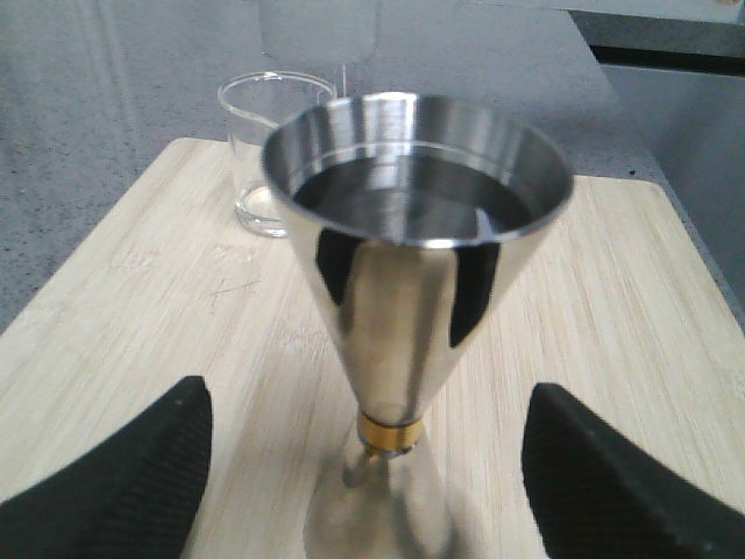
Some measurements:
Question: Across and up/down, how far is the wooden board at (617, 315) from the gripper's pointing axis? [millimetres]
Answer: It's 101 millimetres to the right and 33 millimetres down in the gripper's frame.

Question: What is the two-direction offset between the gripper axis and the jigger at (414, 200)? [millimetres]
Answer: The alignment correction needed for the jigger at (414, 200) in the end effector's frame is 8 millimetres to the right and 44 millimetres up.

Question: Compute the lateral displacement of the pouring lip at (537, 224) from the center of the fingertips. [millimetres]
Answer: I'd say 23 millimetres to the right.

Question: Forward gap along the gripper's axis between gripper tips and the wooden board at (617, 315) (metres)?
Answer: The wooden board at (617, 315): 0.112 metres.

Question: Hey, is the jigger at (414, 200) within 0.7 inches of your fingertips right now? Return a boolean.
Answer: False

